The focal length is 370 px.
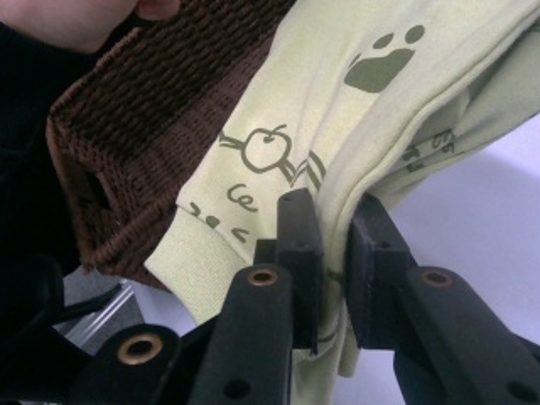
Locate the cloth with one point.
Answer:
(340, 108)

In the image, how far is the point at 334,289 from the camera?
0.091m

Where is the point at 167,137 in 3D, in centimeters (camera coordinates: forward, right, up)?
(49.3, -13.4, 8.6)

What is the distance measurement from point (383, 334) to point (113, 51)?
0.445 m

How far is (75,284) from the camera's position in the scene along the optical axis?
1.496 m

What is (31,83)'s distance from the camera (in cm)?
21.2

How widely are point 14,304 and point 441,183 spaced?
0.391m

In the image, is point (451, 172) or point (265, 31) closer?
point (451, 172)

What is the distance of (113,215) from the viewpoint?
1.124 feet

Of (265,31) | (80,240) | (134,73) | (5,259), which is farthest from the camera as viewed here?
(265,31)

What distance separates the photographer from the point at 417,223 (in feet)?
0.907

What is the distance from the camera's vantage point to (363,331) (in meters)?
0.078

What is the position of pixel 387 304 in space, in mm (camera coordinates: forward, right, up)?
(75, 24, -21)

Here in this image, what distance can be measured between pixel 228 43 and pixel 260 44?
4.2 centimetres

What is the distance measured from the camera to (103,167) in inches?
16.79

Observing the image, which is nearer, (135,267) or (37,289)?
(135,267)

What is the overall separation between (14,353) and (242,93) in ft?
1.154

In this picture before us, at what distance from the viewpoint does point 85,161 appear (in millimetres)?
396
